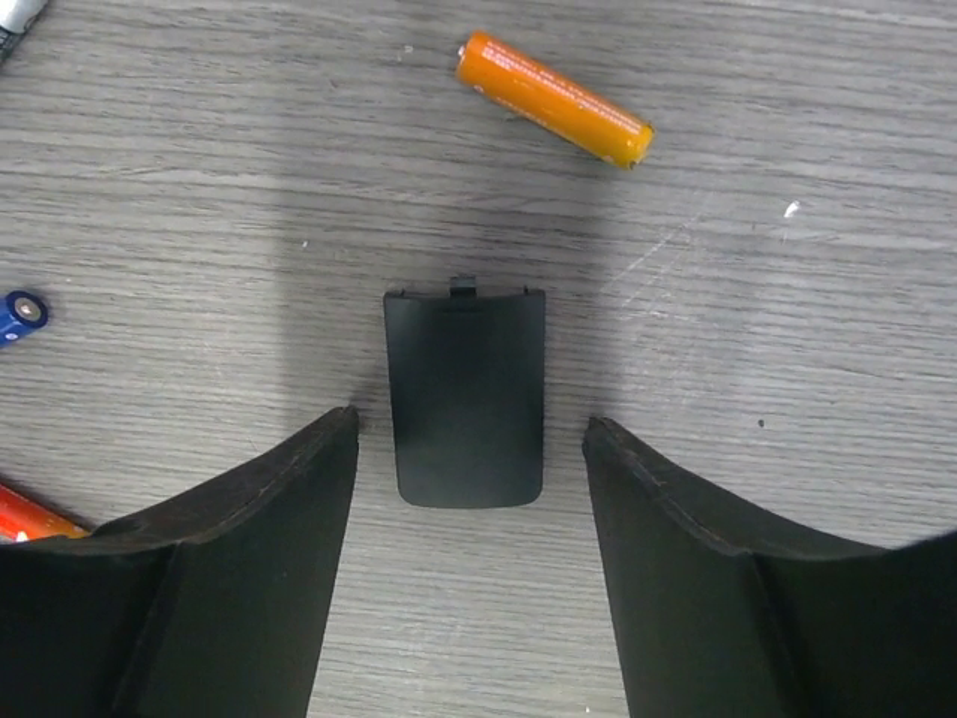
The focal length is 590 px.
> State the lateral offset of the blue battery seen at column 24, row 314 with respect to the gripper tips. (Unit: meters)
0.105m to the left
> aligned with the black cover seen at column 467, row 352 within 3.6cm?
yes
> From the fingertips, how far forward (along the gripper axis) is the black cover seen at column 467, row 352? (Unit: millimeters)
8mm
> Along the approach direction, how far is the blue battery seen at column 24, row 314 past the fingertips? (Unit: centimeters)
1.3cm
